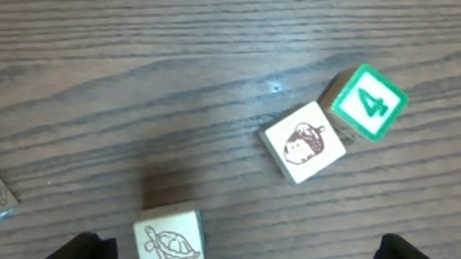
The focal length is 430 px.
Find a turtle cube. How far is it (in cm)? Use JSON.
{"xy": [172, 245], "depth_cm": 20.0}
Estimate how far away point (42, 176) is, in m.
0.227
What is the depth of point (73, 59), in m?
0.230
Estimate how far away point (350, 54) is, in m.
0.239
